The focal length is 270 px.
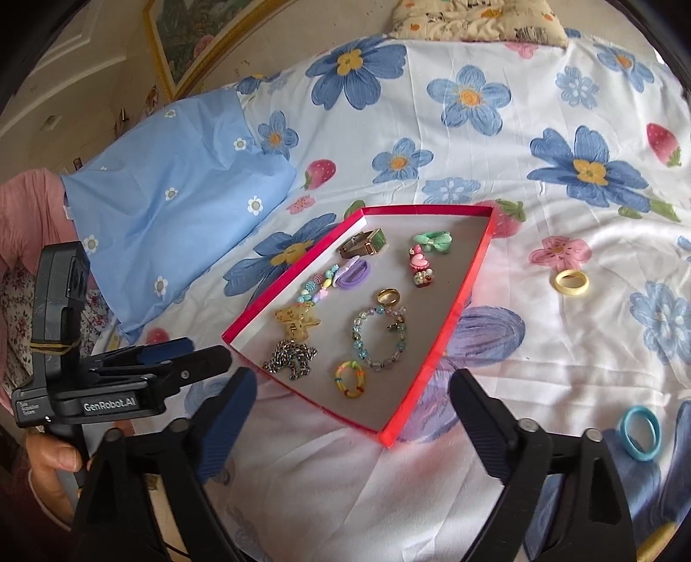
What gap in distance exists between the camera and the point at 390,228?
0.351m

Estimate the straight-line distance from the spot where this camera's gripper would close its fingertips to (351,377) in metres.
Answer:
0.071

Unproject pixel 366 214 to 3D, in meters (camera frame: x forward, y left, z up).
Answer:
(0.398, -0.025, 0.126)

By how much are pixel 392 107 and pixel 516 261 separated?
1.446ft

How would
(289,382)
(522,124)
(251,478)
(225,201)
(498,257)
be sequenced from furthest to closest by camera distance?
1. (225,201)
2. (522,124)
3. (498,257)
4. (289,382)
5. (251,478)

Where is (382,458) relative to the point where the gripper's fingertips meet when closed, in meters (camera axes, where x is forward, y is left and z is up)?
(0.011, -0.018, -0.062)

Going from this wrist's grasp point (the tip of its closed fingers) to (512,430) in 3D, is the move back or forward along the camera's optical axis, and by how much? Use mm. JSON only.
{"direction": "back", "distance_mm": 65}

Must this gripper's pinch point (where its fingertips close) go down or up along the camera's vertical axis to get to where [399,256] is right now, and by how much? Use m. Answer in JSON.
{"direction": "up", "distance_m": 0.082}

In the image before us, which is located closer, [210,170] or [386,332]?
[386,332]

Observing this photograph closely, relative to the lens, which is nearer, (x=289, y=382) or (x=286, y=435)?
(x=286, y=435)

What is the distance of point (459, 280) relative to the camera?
0.771 ft

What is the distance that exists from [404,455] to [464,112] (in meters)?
0.573

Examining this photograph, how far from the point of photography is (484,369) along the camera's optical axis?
16.4cm

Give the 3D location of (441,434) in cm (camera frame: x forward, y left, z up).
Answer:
(14.1, -5.6, -8.5)

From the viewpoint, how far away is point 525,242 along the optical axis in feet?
0.884

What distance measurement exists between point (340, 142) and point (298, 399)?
59.5 cm

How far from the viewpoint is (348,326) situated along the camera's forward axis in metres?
0.242

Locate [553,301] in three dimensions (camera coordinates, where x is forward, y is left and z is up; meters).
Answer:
(0.187, -0.180, -0.005)

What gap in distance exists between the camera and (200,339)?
0.339 metres

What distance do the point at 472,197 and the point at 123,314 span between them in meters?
0.753

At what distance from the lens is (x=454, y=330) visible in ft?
0.658

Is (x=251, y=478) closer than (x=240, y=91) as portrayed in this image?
Yes

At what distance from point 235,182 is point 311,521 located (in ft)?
2.352

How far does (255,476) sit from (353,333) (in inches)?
5.53

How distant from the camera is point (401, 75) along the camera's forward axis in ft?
1.361

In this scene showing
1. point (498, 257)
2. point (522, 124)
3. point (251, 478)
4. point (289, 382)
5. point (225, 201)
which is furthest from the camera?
point (225, 201)

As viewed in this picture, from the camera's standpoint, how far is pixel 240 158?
2.270 ft
